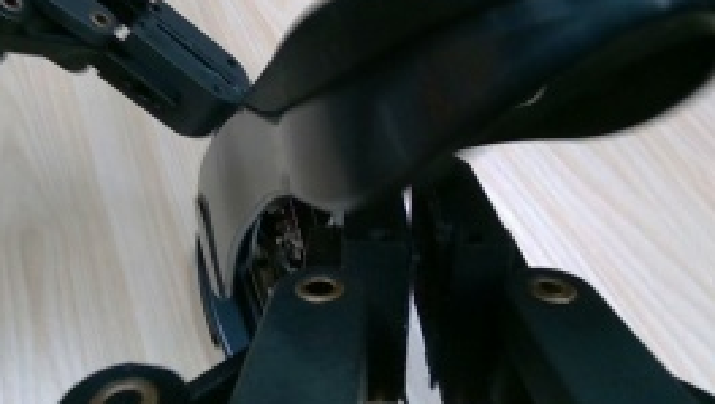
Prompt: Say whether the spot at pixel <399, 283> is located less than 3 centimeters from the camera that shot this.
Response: Nope

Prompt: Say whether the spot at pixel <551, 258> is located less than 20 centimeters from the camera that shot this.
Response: Nope

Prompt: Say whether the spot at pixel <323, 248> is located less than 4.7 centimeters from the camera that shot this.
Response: Nope

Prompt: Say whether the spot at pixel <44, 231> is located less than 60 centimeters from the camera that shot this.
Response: Yep

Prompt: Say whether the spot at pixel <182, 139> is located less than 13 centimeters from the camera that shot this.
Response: Nope

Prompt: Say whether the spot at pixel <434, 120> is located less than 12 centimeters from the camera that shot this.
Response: Yep

